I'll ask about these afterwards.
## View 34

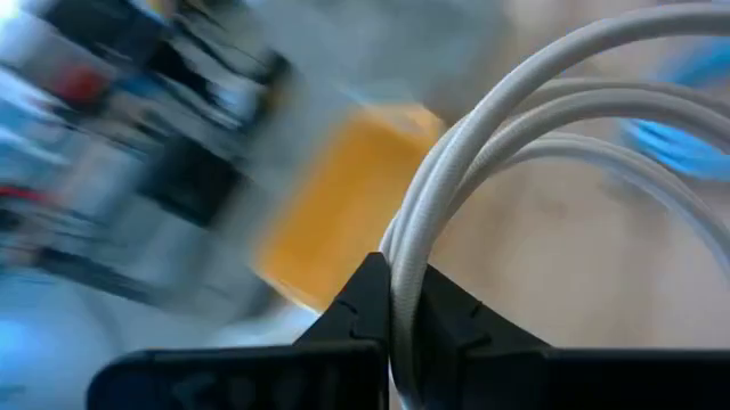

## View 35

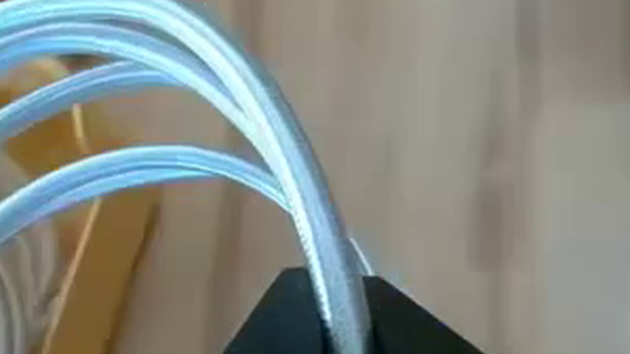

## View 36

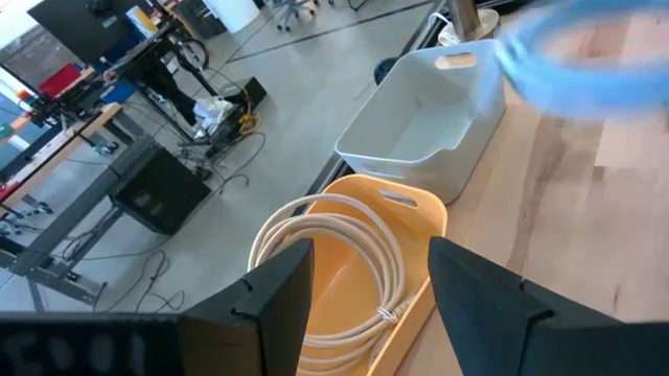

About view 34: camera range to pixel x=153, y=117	2.87 meters.
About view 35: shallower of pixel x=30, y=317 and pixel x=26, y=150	Pixel x=30, y=317.
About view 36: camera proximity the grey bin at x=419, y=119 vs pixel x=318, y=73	The grey bin at x=419, y=119.
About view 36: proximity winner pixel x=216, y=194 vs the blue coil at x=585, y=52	The blue coil at x=585, y=52.
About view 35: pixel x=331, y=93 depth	0.30 meters.
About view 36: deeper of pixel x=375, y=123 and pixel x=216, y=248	Pixel x=216, y=248.
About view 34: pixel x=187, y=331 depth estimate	2.11 meters.
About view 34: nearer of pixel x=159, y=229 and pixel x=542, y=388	Pixel x=542, y=388.
